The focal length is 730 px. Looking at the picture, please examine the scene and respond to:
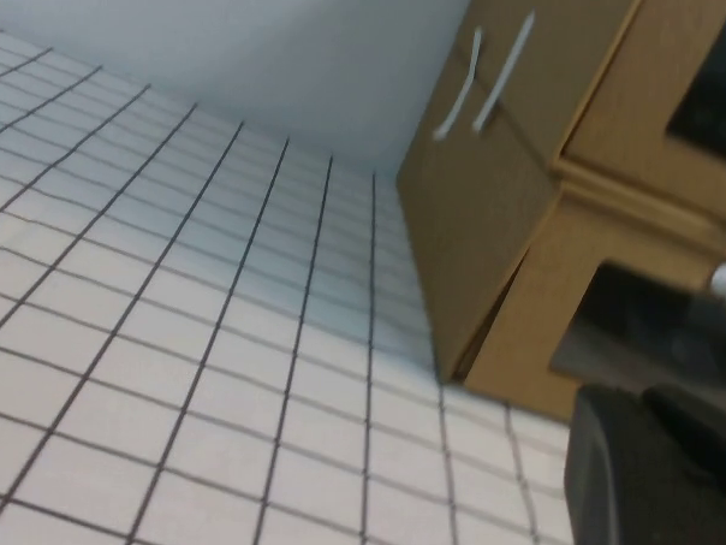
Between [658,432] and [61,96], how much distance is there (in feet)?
2.100

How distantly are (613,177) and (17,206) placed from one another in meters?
0.357

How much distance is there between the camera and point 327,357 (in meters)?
0.441

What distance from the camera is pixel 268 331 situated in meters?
0.442

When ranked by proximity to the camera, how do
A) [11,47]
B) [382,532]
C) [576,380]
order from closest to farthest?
1. [382,532]
2. [576,380]
3. [11,47]

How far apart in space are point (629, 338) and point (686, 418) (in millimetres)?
377

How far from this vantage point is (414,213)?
2.168ft

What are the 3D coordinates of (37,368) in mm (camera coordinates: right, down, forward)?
(-151, 45, 342)

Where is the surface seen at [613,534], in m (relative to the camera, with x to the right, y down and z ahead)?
(0.023, 0.024, 0.067)

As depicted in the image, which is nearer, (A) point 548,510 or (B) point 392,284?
(A) point 548,510

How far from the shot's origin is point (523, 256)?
0.424 m

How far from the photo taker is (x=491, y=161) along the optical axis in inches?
20.11

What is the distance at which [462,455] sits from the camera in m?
0.411

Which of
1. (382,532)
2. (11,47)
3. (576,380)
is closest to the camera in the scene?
(382,532)

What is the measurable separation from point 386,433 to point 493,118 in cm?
25.3

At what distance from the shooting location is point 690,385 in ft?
1.559

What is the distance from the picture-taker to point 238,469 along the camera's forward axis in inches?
13.19

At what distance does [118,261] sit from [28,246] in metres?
0.050

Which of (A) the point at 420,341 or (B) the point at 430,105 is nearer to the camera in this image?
(A) the point at 420,341

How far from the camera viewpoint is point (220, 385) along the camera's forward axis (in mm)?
381

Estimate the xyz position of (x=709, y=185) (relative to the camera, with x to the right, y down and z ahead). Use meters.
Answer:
(0.197, -0.049, 0.420)

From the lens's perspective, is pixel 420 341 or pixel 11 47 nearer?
pixel 420 341

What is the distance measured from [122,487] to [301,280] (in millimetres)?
233
